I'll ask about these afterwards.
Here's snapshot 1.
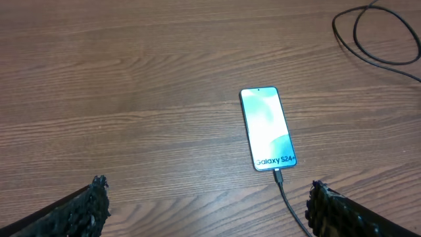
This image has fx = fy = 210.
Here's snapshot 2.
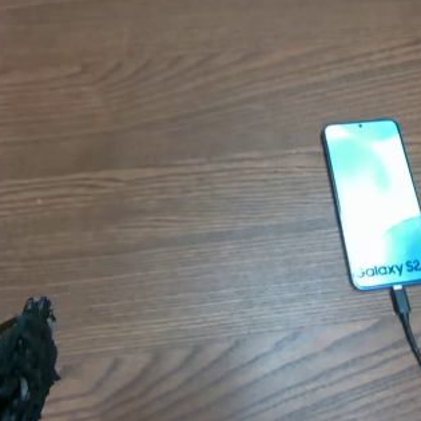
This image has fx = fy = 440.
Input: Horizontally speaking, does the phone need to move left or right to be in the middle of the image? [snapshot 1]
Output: left
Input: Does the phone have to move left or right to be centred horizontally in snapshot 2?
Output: left
